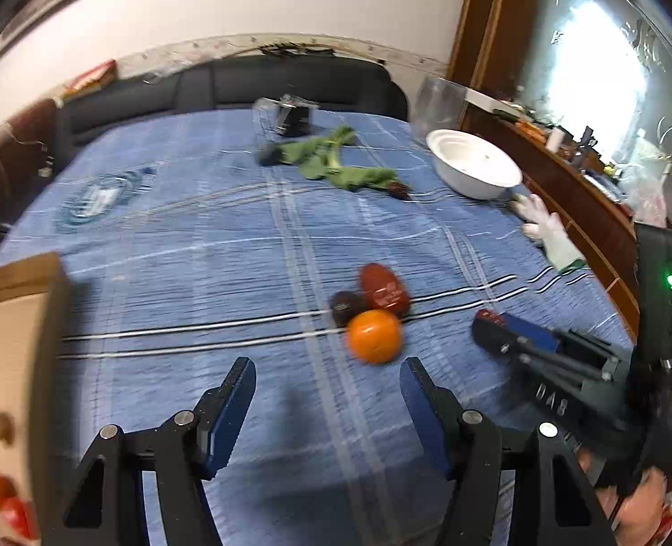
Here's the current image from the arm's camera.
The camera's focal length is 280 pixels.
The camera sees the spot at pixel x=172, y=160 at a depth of 318mm.
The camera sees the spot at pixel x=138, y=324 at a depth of 153mm.
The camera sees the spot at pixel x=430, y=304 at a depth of 207mm.
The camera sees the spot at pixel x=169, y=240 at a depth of 209mm.
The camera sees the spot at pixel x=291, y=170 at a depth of 321mm.
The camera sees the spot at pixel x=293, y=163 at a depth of 332mm.
